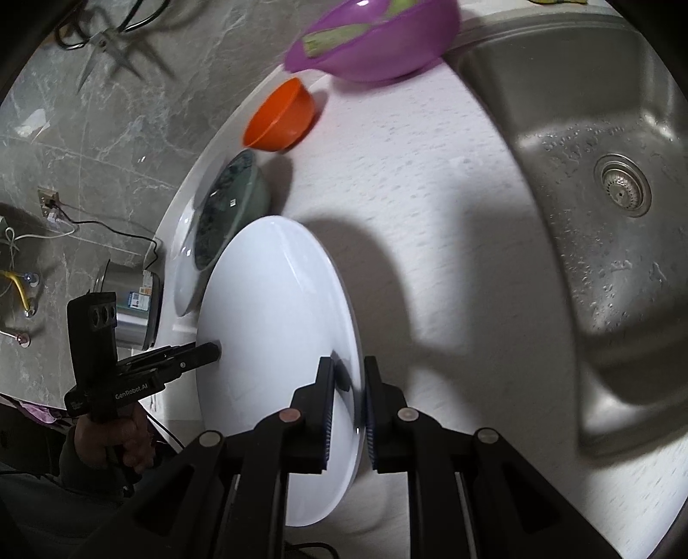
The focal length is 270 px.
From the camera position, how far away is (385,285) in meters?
0.167

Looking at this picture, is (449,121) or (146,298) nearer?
(449,121)

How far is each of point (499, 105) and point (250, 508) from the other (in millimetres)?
439

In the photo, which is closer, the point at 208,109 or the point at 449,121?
the point at 449,121

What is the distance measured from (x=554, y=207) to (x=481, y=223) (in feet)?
0.896

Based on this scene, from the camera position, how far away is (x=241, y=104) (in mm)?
338

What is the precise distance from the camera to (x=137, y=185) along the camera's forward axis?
461mm

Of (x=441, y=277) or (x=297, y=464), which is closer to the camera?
(x=297, y=464)

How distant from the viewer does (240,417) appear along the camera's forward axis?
0.673 ft

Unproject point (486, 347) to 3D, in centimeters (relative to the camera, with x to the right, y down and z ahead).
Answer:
(7.3, 2.5, 12.0)

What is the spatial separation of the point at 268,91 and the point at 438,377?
0.450 metres

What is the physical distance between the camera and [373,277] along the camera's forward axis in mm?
175

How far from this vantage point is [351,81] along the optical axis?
24.3 centimetres

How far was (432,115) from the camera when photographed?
16.4 cm

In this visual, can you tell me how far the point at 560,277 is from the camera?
0.101m

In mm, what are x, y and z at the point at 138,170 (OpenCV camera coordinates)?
(-478, -295, 419)

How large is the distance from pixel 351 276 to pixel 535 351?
12.9 cm
